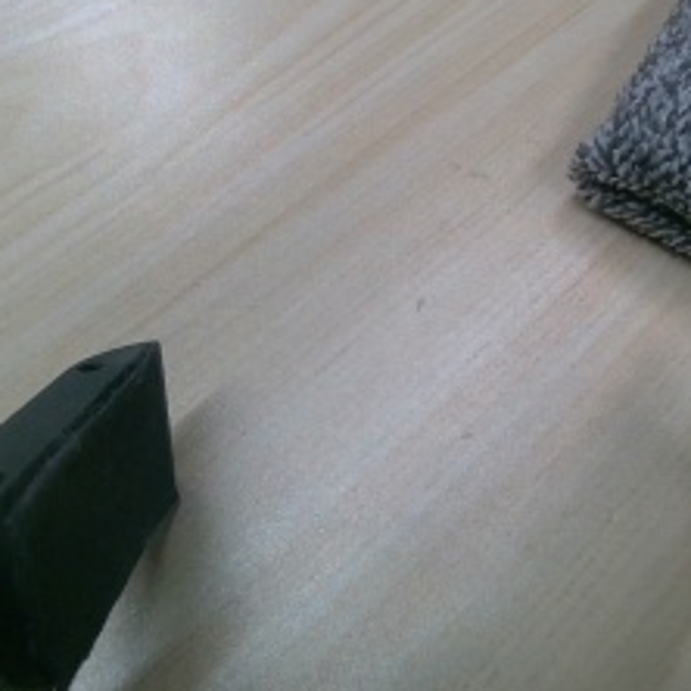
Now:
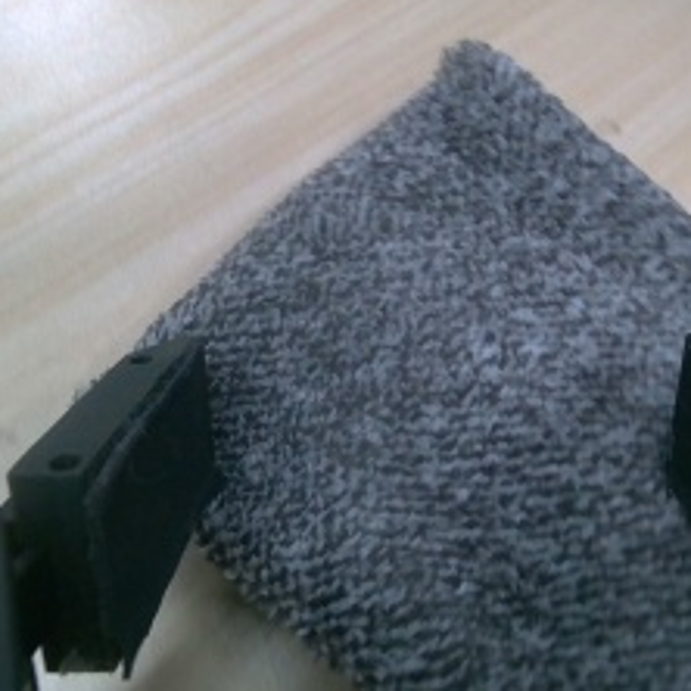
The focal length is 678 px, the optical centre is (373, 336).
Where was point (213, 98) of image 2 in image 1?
out of view
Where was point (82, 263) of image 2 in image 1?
[485, 60]
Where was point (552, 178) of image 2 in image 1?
out of view
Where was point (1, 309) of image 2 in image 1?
[432, 95]
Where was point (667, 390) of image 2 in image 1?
out of view
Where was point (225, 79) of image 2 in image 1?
out of view
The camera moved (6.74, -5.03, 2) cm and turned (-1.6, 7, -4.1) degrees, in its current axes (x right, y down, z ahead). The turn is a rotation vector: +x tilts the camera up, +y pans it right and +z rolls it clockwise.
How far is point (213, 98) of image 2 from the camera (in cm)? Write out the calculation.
In image 1: out of view, so can't triangulate
Estimated depth: about 15.3 cm
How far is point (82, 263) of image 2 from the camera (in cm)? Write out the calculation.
In image 1: (485, 60)
Lens distortion: small
Corrected for the turn = (485, 60) rotated by (1.6, -7, 4.1) degrees = (422, 48)
Shift in x = 422 - 82 = 340 px
Pixels from centre = 422 - 373 = 49 px
Depth = (focal length * move right - pixels from centre * move ahead) / shift = (678 * 6.74 - 49 * 2) / 340 = (4569.72 - 98) / 340 = 4471.72 / 340 = 13.2 cm
